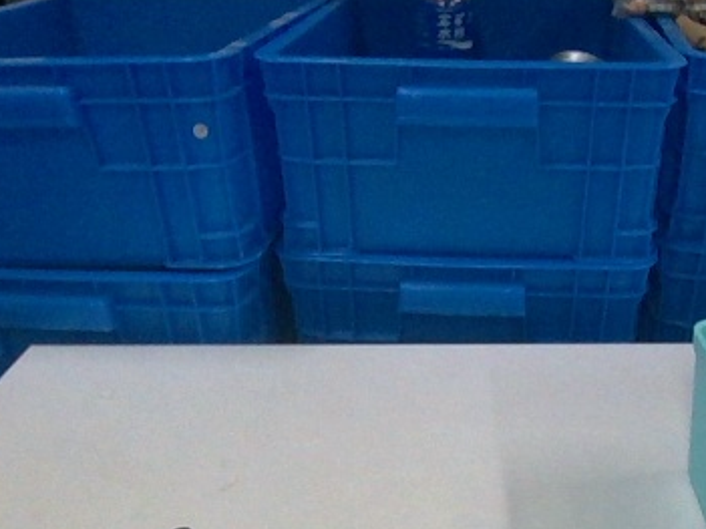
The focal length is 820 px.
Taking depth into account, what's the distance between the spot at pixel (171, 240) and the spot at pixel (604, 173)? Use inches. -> 13.1
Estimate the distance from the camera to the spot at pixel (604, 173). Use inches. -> 24.1
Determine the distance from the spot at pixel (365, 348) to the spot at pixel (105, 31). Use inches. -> 21.9
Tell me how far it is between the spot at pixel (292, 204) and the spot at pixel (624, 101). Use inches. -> 10.5
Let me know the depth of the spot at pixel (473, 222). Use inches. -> 25.5
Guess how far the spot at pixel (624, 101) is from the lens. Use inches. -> 23.1
